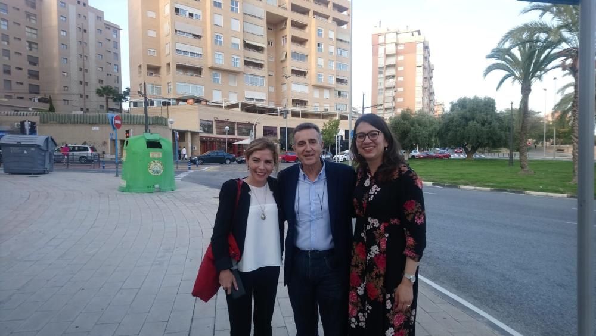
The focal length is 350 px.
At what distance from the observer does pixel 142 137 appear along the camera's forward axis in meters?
11.4

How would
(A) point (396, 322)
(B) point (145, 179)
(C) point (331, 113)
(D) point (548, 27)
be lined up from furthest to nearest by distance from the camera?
(C) point (331, 113), (D) point (548, 27), (B) point (145, 179), (A) point (396, 322)

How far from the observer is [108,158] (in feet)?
123

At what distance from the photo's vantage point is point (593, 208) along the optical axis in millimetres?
1566

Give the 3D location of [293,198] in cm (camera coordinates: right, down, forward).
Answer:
(-3, 20, 233)

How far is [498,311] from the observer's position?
143 inches

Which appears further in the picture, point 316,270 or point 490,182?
point 490,182

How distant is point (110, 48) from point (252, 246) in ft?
272

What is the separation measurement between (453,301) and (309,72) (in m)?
61.4

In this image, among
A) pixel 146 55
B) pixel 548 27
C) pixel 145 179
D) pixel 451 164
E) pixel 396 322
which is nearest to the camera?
pixel 396 322

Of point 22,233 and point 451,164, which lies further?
point 451,164

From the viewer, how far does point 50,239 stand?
6.00 meters

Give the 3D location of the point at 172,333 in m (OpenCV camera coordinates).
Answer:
(-1.08, 1.43, 3.02)

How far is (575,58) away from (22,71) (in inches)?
2782

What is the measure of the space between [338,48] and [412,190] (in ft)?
225

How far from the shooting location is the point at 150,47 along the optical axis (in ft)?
162

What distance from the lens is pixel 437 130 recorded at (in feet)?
136

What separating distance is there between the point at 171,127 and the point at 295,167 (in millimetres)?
42999

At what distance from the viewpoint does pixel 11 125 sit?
41.5m

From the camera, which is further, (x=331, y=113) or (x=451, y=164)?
(x=331, y=113)

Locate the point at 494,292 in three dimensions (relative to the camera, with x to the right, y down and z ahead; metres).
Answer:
(2.30, 1.47, 4.11)

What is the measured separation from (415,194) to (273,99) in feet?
199

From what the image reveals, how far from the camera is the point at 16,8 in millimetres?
54969
